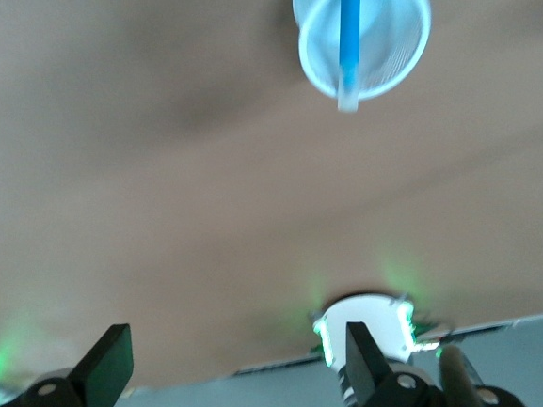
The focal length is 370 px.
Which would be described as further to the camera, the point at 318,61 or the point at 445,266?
the point at 445,266

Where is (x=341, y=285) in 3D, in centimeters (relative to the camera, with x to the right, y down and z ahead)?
(12.3, 14.5, 65.2)

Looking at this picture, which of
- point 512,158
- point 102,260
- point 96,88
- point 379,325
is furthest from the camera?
point 379,325

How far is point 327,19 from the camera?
329mm

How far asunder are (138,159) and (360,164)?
27.5 cm

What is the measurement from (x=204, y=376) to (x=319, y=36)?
89.5cm

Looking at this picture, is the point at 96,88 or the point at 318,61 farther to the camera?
the point at 96,88

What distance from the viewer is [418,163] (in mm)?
458

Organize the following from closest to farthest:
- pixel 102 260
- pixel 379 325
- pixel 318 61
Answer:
pixel 318 61
pixel 102 260
pixel 379 325

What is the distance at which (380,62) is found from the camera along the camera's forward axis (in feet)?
0.973

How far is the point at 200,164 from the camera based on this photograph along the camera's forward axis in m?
0.449

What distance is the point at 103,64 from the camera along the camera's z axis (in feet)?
1.167

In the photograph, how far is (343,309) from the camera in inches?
26.14

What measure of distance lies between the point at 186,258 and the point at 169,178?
0.557ft

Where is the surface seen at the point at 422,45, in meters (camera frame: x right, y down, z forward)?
(0.106, -0.112, 0.256)

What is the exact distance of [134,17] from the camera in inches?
12.81

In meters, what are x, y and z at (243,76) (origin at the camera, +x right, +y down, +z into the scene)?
(-0.029, -0.130, 0.370)

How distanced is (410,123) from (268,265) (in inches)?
12.44

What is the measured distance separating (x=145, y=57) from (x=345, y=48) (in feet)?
0.647

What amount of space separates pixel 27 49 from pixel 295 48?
0.855 feet

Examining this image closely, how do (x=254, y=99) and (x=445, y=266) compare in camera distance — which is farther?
(x=445, y=266)

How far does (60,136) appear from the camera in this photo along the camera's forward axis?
1.361ft

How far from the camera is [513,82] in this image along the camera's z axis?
15.09 inches
